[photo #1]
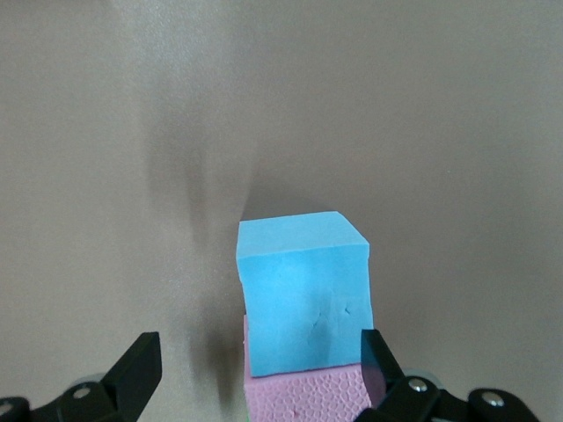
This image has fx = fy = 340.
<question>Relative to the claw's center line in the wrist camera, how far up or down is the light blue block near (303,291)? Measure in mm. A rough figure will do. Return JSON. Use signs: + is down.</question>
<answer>{"down_mm": -29}</answer>
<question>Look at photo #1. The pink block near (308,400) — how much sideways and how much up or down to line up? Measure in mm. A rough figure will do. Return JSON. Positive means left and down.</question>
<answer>{"left_mm": -21, "down_mm": 20}</answer>
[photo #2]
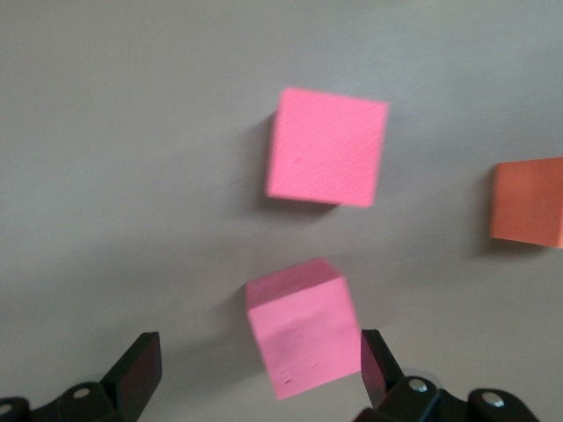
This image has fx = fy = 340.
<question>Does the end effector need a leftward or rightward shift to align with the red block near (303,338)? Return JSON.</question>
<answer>{"answer": "right"}</answer>
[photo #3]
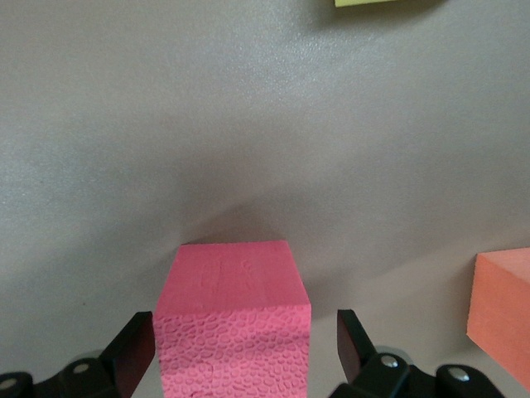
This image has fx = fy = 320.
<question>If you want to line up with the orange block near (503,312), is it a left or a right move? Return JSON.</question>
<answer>{"answer": "right"}</answer>
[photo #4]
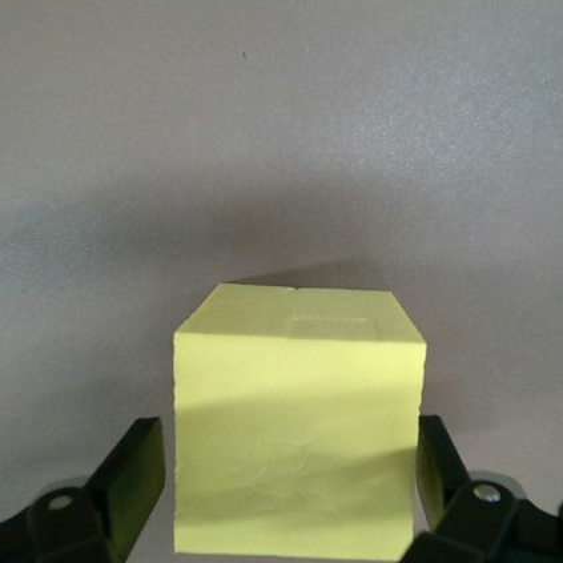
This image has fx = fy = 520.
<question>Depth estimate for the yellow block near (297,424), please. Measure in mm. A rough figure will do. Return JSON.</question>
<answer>{"answer_mm": 128}</answer>
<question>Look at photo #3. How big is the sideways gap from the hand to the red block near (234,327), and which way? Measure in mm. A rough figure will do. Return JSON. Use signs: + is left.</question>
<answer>{"left_mm": 2}</answer>
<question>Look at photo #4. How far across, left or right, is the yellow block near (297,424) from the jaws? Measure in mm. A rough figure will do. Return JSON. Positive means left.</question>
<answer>{"left_mm": -4}</answer>
